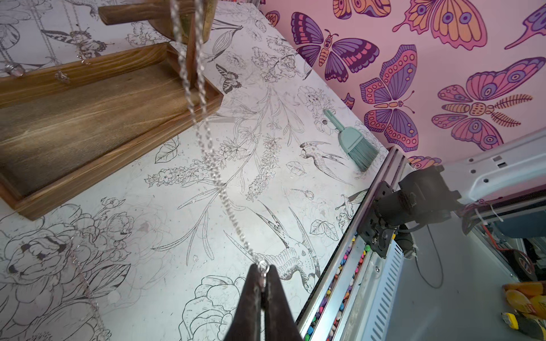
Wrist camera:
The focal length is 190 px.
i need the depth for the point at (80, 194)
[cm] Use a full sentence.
The point at (80, 194) sits 23.7cm from the camera.
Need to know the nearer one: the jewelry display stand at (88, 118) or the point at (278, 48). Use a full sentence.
Between the jewelry display stand at (88, 118) and the point at (278, 48), the one more in the foreground is the jewelry display stand at (88, 118).
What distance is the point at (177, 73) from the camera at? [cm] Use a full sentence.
The point at (177, 73) sits 39.4cm from the camera.
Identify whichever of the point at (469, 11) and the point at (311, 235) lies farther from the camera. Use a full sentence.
For the point at (469, 11) versus the point at (311, 235), the deeper object is the point at (469, 11).
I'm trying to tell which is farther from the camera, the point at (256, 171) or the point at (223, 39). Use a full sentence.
Of the point at (256, 171) and the point at (223, 39), the one farther from the camera is the point at (223, 39).
